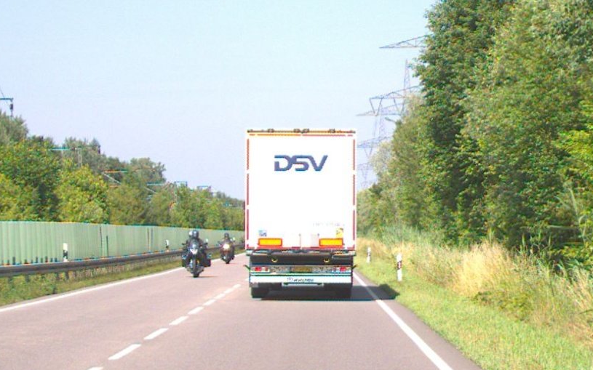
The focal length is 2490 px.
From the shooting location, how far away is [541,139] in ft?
215

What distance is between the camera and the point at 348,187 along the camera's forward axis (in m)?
56.6

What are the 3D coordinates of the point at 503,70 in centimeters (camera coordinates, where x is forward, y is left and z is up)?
(7172, -596, 327)

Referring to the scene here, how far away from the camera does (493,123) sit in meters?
70.7

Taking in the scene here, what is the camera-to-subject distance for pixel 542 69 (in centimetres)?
7078

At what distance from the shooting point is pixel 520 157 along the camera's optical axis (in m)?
72.3

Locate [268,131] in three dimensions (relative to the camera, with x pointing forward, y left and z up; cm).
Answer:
(5627, 63, 119)

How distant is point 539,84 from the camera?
66840 millimetres

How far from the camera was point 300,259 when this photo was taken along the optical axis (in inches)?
2241

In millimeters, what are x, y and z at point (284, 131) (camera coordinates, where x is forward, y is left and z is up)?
(56434, 274, 1195)

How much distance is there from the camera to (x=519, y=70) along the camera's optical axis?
234 ft

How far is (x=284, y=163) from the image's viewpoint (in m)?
56.7

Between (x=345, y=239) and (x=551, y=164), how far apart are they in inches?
412
